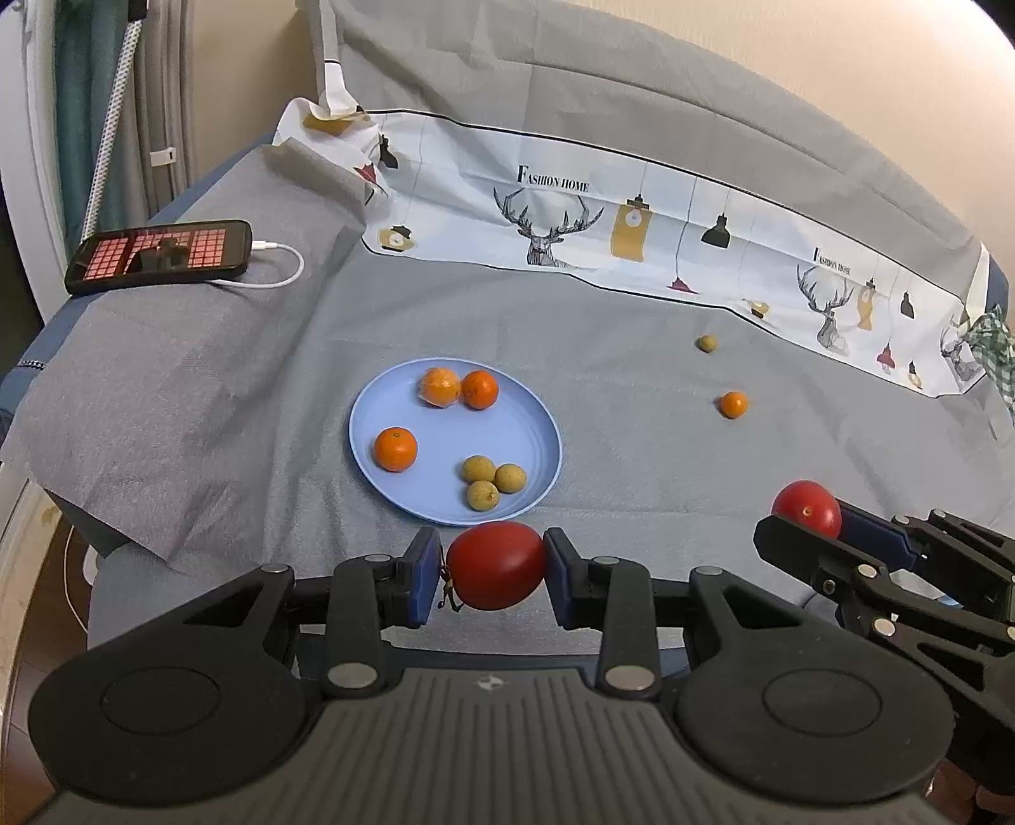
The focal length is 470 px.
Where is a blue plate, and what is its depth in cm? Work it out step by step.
Position in the image: (406, 407)
Opposite edges: (349, 414), (559, 473)
Size in the image = sqrt((559 - 349)**2 + (473 - 414)**2) = 218 px
True size ~ 19.8 cm
Distance = focal length * true size / size in the image = 470 * 19.8 / 218 = 42.7 cm
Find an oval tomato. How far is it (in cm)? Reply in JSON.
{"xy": [497, 565], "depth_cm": 13.2}
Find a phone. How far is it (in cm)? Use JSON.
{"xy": [159, 256], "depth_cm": 28.1}
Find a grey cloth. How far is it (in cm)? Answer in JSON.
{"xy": [635, 413], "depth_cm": 53.5}
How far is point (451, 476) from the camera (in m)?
0.42
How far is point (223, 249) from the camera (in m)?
0.31
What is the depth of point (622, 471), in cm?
47.1
